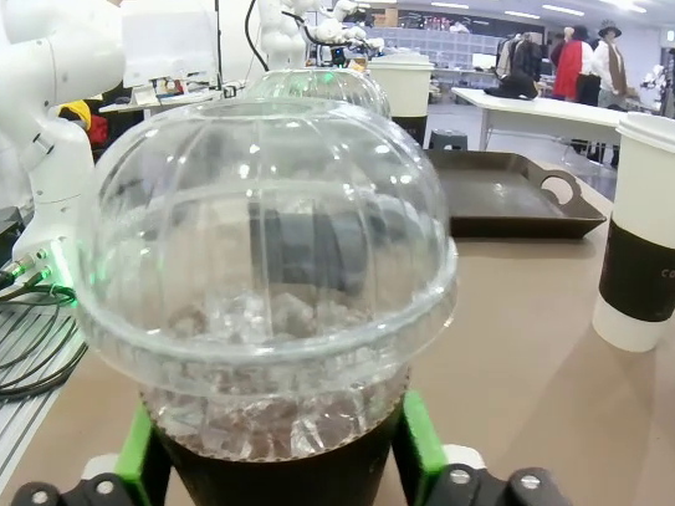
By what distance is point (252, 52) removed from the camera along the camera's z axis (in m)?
2.409

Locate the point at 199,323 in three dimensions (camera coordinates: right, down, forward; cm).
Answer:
(-2.4, 1.2, 7.6)

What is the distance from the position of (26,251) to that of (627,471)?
768 mm

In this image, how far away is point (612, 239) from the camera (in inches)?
11.15

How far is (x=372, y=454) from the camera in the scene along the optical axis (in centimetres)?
11.0

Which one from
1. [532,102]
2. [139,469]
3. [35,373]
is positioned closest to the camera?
[139,469]

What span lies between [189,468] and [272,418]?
3.1 cm

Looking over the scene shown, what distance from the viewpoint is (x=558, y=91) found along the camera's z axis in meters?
4.956

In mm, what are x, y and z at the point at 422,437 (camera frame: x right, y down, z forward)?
(24, 52, 118)

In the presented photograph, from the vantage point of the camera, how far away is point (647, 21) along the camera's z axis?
468.7 cm

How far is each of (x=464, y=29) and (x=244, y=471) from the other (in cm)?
649.9

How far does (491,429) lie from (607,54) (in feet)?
17.007

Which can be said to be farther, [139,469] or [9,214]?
[9,214]

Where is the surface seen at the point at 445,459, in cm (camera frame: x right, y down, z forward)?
(2.9, 5.4, 10.8)

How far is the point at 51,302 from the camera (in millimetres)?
574

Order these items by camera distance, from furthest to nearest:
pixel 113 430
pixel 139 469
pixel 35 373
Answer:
pixel 35 373 > pixel 113 430 > pixel 139 469

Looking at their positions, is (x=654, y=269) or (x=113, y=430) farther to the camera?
(x=654, y=269)

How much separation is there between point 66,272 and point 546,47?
6650 mm

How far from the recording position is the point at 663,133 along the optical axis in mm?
219

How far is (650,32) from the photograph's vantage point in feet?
15.598

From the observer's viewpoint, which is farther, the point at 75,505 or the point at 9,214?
the point at 9,214

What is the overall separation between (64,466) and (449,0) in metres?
6.428

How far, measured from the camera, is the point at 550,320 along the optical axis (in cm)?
32.4
